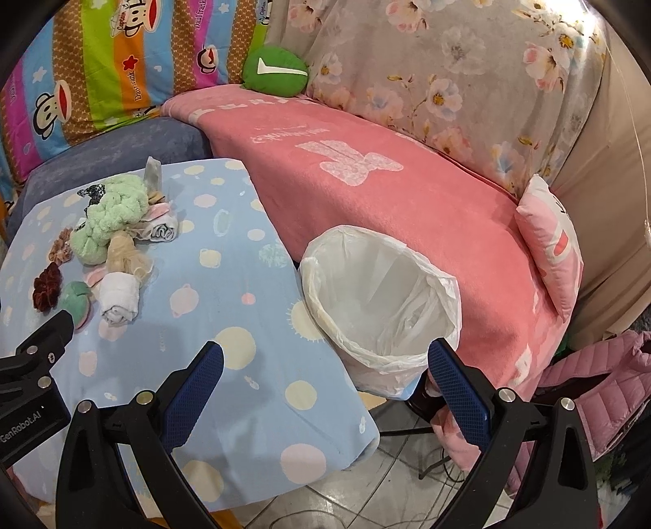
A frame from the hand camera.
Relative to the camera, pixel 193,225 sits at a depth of 15.1 in.
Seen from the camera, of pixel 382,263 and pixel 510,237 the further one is pixel 510,237.
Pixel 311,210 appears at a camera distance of 21.4 in.
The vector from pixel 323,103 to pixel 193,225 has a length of 44.2 in.
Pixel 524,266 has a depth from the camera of 19.8 in.
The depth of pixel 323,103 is 44.3 in.
